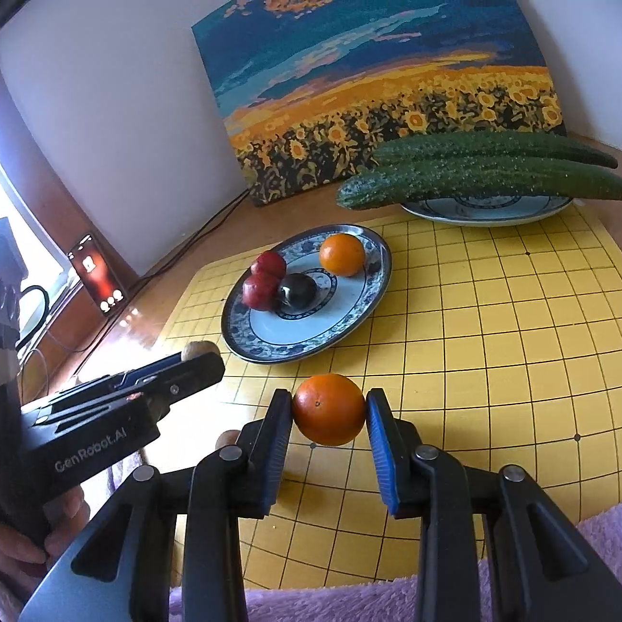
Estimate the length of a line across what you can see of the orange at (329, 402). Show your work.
Actual size: about 2.9 cm
Endpoints: (329, 373), (329, 445)
Size in pixels = 445 - 373 = 72 px
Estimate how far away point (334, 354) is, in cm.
19.1
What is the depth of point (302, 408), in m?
0.110
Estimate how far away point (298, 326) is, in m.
0.215
